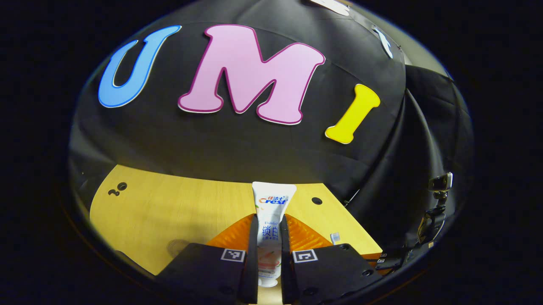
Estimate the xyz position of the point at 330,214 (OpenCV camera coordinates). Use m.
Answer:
(0.278, 0.309, 0.540)

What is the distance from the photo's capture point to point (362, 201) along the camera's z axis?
0.735m

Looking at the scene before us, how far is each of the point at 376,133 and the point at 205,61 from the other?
813 mm

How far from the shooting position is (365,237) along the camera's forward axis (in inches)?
15.87

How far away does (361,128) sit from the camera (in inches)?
20.58

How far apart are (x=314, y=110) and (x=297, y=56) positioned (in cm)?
21.4

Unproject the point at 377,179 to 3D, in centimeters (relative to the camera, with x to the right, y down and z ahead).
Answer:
(68.2, 17.4, 66.4)

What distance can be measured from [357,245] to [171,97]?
0.865 metres

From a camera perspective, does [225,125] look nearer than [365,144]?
Yes

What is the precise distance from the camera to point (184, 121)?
31.7 cm

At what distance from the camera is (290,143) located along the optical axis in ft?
1.575

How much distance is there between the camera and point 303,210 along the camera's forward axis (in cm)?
53.1

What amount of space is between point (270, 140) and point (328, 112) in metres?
0.241

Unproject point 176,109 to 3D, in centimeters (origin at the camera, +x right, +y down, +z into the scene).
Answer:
(-25.7, -14.3, 28.4)

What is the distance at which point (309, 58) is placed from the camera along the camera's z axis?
298 mm

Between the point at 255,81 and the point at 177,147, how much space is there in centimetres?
33.0

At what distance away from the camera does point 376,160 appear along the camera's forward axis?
2.262ft

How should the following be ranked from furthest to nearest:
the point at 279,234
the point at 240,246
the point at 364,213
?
the point at 364,213 → the point at 279,234 → the point at 240,246

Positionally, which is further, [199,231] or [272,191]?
[199,231]

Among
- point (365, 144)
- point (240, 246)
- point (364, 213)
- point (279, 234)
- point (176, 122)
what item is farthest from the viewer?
point (364, 213)

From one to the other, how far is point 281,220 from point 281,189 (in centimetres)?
3.6

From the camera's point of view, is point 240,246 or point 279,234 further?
point 279,234

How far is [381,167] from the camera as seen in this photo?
2.131 feet
